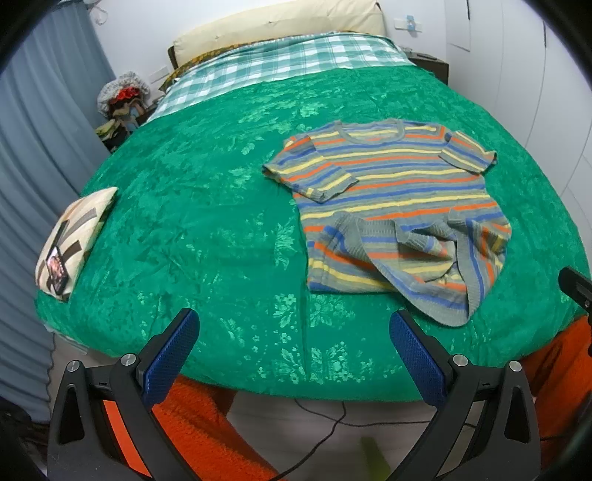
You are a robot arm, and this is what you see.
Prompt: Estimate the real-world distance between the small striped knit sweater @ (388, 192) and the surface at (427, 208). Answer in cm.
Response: About 6.8 cm

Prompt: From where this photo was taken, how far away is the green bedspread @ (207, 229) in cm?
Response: About 36.7 cm

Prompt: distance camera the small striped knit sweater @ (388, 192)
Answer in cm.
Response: About 33.2 cm

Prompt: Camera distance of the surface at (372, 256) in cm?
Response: About 26.8 cm

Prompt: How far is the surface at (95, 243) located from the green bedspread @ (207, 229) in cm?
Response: About 38.7 cm

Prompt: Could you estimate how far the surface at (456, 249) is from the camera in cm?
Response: About 25.0 cm

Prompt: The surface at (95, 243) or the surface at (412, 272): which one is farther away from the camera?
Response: The surface at (95, 243)

